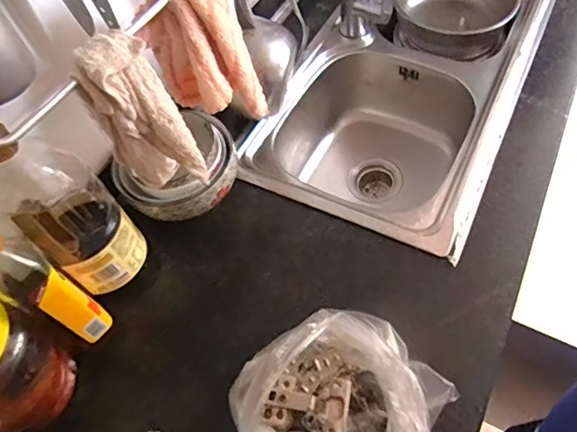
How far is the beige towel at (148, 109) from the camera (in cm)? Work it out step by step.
Endpoints: (92, 36), (169, 181)
True size: about 17.5 cm
Apparent size = sqrt((169 - 92)^2 + (181 - 36)^2) = 164 px
Focal length: about 490 px
Distance = focal length * true size / apparent size = 490 * 17.5 / 164 = 52.3 cm
